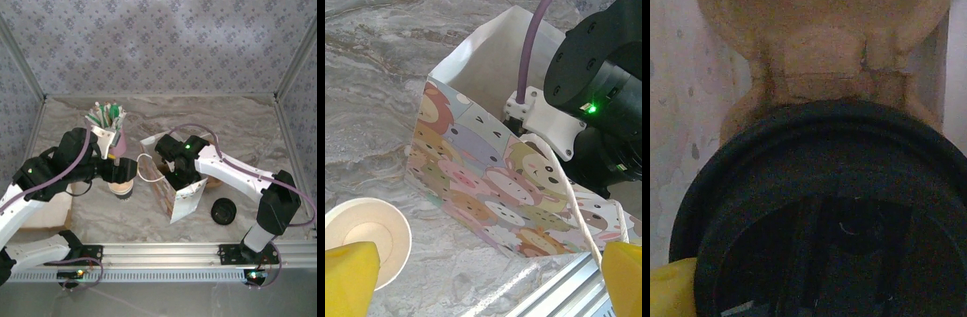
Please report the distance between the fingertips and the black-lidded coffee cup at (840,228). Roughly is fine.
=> 2 centimetres
